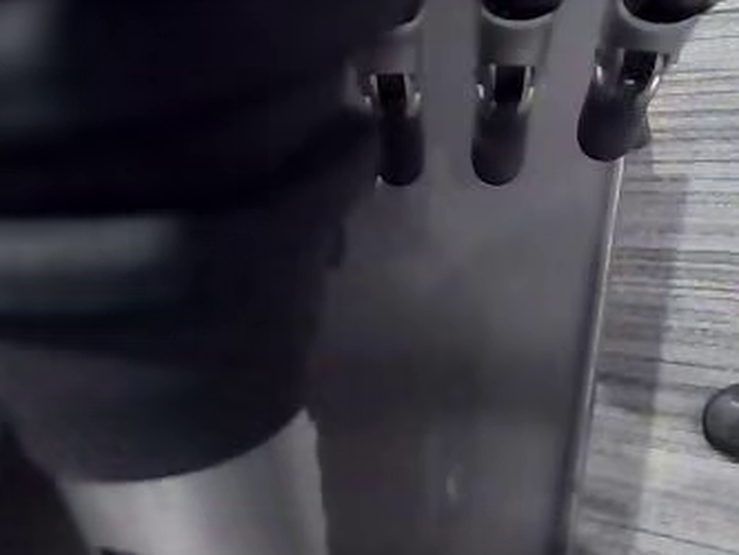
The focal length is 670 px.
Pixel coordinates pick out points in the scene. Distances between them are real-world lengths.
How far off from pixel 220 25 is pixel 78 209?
1.9 cm

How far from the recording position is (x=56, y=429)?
76 millimetres

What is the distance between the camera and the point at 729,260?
579 millimetres

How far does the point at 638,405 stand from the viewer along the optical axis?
0.593 m

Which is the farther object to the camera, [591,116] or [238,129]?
[591,116]

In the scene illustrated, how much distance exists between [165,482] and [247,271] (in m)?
0.031

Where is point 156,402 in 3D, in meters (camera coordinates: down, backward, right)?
(0.014, -0.074, -0.024)

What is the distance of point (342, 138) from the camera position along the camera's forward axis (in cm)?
6.8

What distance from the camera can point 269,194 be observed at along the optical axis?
0.064 metres

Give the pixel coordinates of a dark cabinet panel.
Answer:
(478, 429)

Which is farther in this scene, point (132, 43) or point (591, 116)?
point (591, 116)

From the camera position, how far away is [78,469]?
8.0cm

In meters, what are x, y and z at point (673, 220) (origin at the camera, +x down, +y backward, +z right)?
(-0.052, -0.609, 0.278)

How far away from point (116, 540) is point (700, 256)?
604 mm

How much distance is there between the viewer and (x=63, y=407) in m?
0.074

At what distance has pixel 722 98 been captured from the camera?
0.610m

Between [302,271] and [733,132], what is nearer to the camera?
[302,271]

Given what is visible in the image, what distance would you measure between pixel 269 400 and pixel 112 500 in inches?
0.92
